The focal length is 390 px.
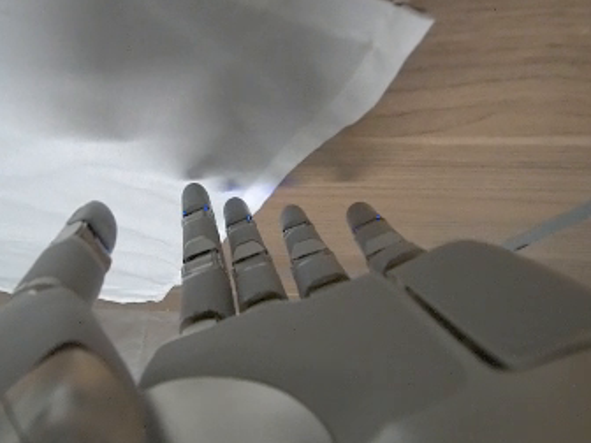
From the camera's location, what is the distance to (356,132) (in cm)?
18.1

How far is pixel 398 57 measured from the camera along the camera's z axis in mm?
142

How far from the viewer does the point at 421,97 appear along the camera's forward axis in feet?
0.537

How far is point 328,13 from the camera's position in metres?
0.121

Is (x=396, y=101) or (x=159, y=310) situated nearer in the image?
(x=396, y=101)

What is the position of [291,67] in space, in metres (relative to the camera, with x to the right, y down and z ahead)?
(-0.003, -0.050, 0.140)

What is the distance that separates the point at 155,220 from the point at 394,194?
15.1cm

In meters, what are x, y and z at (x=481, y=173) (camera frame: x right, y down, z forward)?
(0.089, -0.023, 0.228)

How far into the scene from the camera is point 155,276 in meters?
0.372

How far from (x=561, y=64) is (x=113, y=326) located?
617 mm

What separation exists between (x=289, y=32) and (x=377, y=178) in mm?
113

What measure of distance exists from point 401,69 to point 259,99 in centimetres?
5.0

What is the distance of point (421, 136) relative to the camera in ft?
0.619

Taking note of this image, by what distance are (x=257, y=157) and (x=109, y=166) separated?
0.077m

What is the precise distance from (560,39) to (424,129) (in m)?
0.050

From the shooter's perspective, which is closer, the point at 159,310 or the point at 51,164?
the point at 51,164

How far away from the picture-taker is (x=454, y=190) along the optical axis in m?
0.244

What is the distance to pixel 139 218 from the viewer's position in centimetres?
25.3

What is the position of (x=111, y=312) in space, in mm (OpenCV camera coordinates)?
(-304, 140, 603)

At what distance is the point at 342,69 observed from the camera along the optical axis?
144 mm
